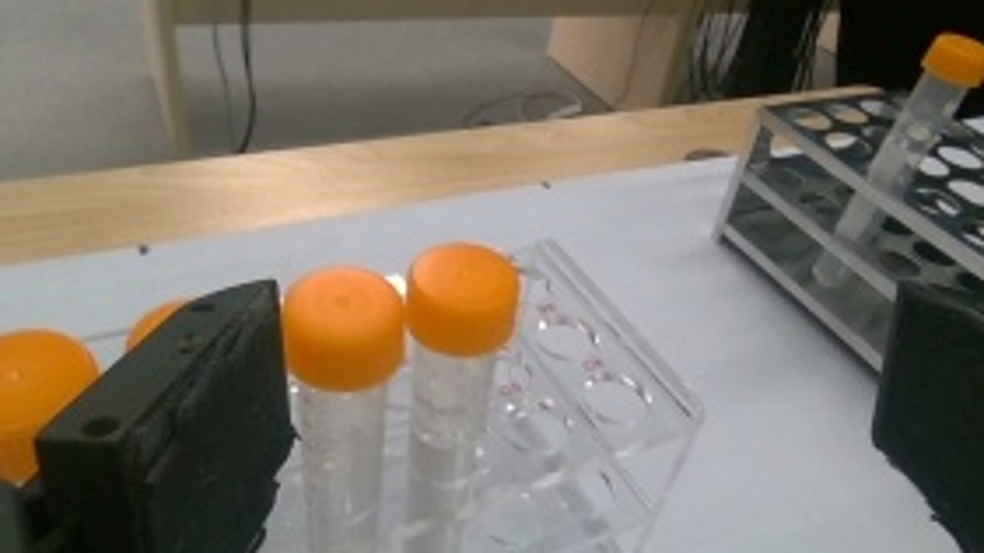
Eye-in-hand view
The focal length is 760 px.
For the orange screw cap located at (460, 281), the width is 2 cm.
